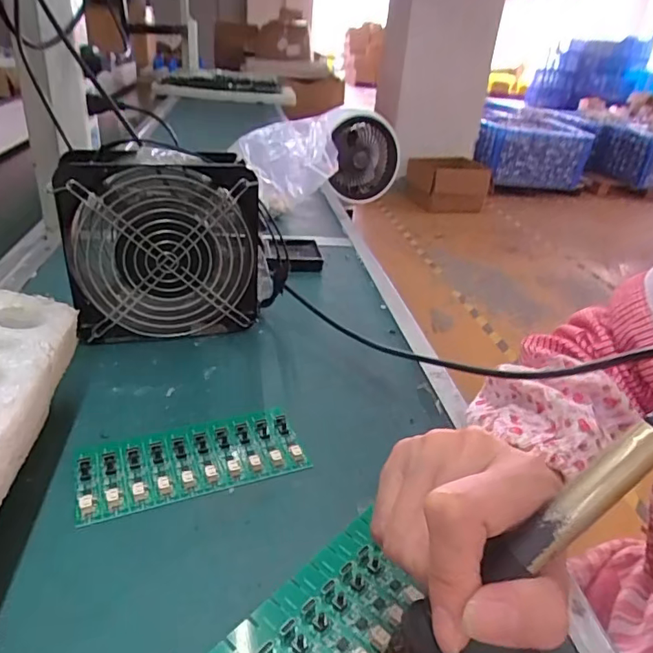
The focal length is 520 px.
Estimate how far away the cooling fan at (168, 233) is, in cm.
44.2
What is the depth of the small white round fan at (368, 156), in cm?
147.5
